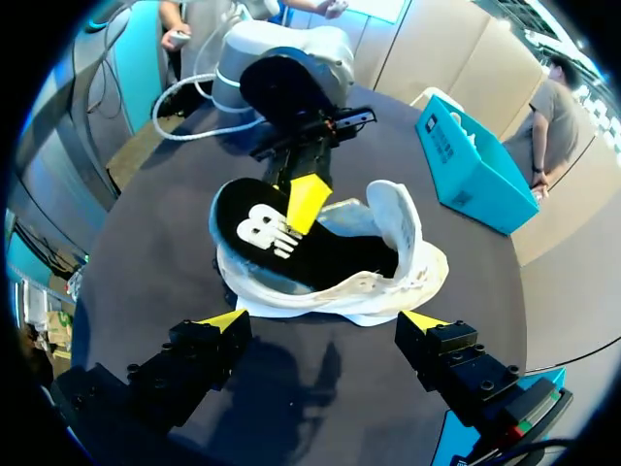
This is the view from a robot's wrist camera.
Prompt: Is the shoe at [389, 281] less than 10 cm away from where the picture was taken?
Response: nope

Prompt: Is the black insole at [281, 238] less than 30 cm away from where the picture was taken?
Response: yep

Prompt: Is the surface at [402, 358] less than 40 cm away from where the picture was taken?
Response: yep

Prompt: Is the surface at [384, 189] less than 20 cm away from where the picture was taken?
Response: yep

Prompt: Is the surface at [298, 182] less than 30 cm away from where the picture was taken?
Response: yep

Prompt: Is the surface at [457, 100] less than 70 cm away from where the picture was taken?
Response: nope

